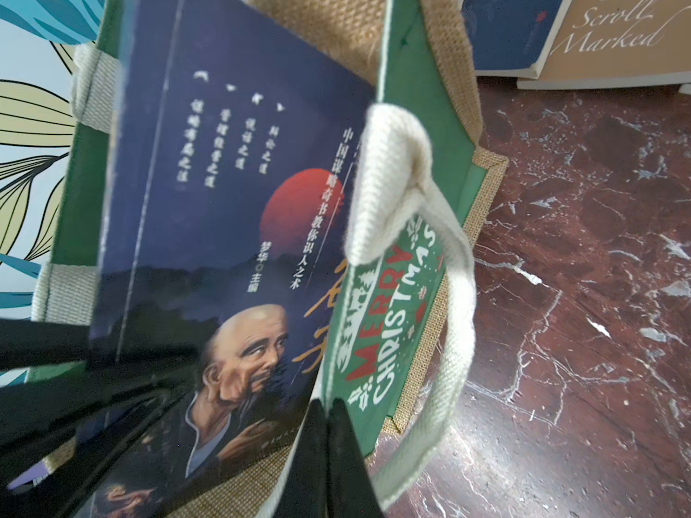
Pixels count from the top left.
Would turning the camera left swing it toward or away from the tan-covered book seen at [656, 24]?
away from
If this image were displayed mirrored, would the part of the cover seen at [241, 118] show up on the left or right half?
right
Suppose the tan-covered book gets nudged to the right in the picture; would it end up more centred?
no
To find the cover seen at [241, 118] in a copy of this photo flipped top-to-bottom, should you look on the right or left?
left
